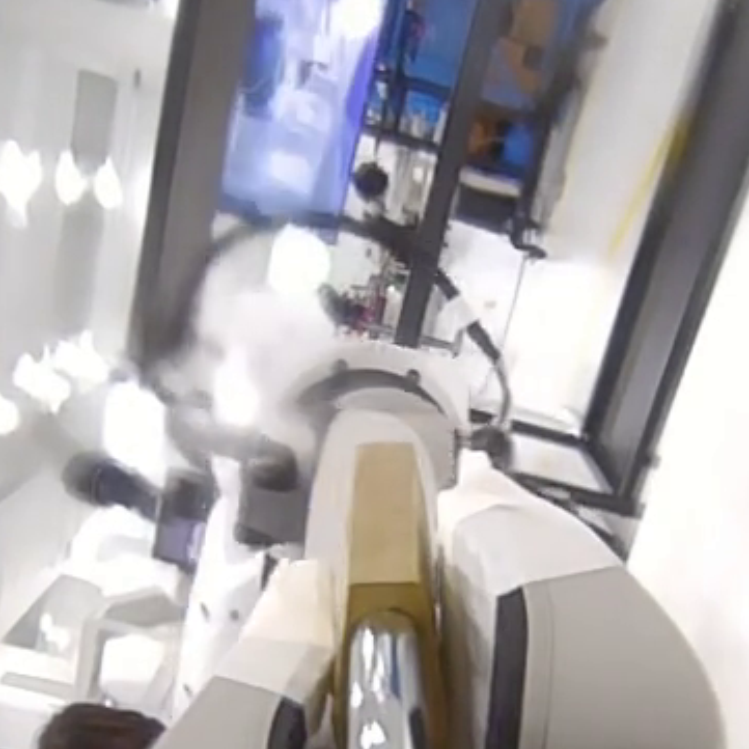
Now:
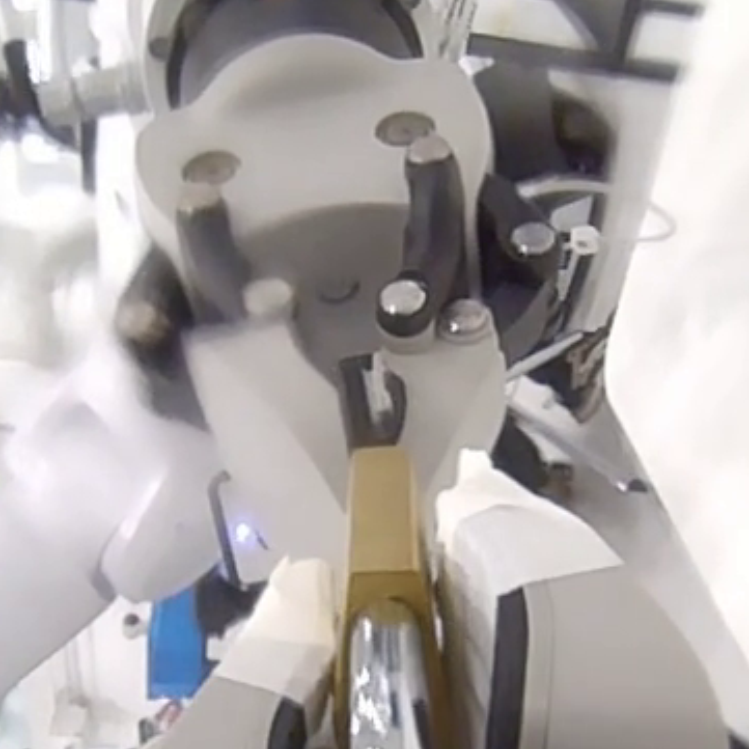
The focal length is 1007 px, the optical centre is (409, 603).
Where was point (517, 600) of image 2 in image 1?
moved
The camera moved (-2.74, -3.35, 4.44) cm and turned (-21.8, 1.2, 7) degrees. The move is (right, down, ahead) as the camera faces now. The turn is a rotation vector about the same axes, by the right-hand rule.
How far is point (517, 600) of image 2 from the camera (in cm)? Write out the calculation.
In image 1: it moved, so can't triangulate
Estimated depth ≈ 10.2 cm
